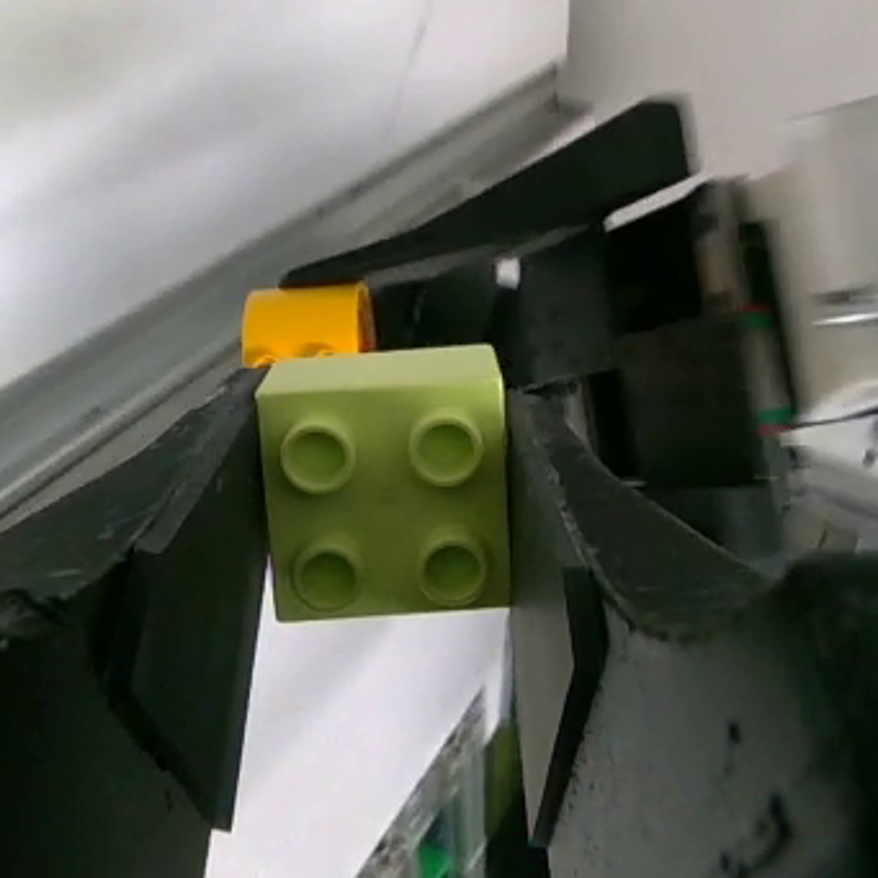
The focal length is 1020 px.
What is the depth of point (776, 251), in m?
0.240
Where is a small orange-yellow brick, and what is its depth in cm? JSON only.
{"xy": [310, 325], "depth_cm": 27.3}
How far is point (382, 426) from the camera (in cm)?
13.0
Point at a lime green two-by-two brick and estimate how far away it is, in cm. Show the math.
Pixel: (384, 485)
Edge pixels: (377, 354), (398, 614)
Span in the image = sqrt((398 - 377)^2 + (614 - 354)^2) = 261 px
Real span ≈ 3.5 cm
Depth = focal length * real span / span in the image = 1020 * 3.5 / 261 = 13.7 cm
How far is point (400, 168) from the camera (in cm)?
65.2
